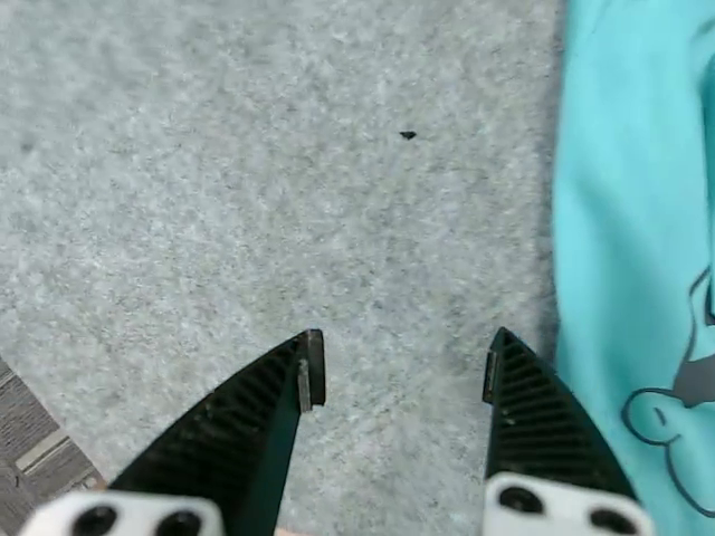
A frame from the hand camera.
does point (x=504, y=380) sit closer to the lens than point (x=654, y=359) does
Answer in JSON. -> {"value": true}
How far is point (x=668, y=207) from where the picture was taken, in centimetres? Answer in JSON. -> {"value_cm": 19.3}
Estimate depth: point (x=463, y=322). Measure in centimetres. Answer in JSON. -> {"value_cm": 22.3}
